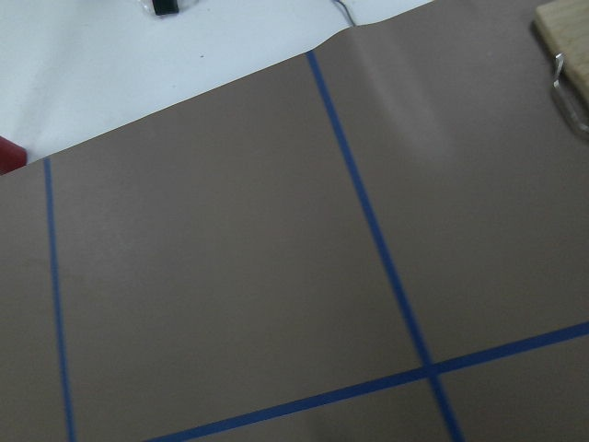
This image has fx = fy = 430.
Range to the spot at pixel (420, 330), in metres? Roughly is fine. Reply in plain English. Estimated at 0.41 meters.
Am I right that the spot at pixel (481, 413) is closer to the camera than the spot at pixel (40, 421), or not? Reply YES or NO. YES
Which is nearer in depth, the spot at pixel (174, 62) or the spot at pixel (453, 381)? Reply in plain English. Closer: the spot at pixel (453, 381)
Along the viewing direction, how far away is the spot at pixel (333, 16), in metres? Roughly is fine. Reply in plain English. Around 0.68 meters.
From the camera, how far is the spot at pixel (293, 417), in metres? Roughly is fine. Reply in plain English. 0.42 meters or so.
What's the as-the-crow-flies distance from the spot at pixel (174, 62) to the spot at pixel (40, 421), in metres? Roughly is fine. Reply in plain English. Somewhere around 0.56 meters.
